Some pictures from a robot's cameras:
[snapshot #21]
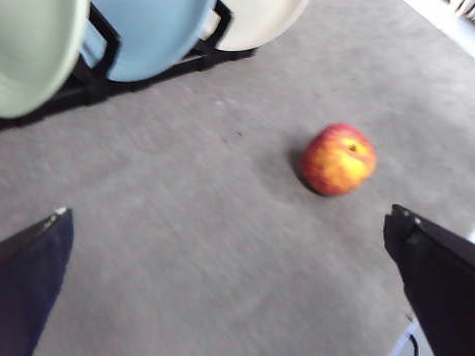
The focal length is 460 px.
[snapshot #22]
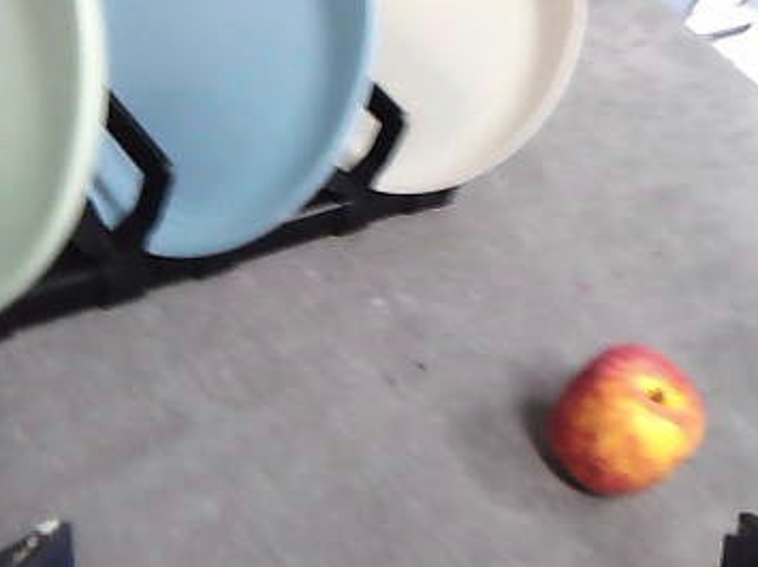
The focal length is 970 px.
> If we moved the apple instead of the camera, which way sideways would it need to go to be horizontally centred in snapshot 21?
left
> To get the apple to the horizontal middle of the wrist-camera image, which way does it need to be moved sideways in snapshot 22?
left
